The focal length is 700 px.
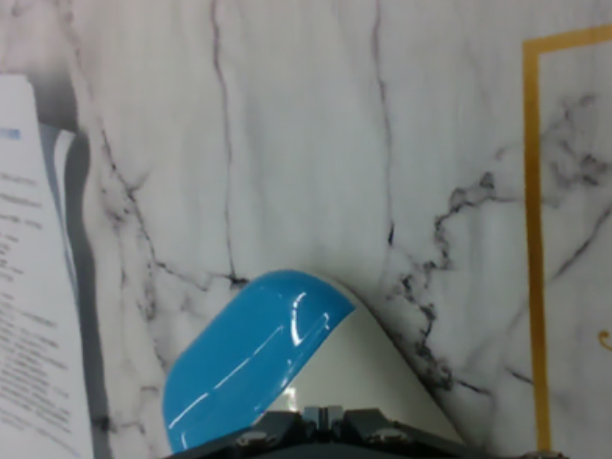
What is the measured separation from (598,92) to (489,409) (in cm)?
12.9

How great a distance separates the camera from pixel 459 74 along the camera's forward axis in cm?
25.5

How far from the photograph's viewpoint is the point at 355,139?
0.288 metres

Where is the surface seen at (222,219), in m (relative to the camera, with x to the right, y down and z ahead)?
(-0.041, -0.005, 0.346)

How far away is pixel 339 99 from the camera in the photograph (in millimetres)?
289

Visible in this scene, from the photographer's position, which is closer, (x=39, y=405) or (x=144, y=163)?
(x=144, y=163)

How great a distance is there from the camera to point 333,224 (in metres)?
0.305

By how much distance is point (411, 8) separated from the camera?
0.857 ft

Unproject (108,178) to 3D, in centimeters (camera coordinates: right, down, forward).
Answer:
(-10.8, -2.8, 39.1)

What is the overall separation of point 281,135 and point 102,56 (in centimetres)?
12.3

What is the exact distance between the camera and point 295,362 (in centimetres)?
29.6

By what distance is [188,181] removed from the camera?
0.354 metres

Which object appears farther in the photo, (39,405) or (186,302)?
(39,405)

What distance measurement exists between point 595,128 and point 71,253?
11.83 inches

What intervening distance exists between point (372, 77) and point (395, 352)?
0.112m

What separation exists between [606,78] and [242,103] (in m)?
0.159

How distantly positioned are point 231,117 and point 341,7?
77mm

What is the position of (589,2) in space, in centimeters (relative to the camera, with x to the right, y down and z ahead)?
(9.1, -7.3, 22.3)

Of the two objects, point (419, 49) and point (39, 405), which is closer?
point (419, 49)

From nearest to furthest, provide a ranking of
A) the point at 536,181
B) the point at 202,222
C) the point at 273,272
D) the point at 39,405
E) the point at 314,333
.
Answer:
the point at 536,181, the point at 314,333, the point at 273,272, the point at 202,222, the point at 39,405

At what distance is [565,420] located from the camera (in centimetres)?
25.9

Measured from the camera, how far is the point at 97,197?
400 mm

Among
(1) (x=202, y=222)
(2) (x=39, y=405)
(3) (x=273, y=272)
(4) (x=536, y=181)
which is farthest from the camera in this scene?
(2) (x=39, y=405)
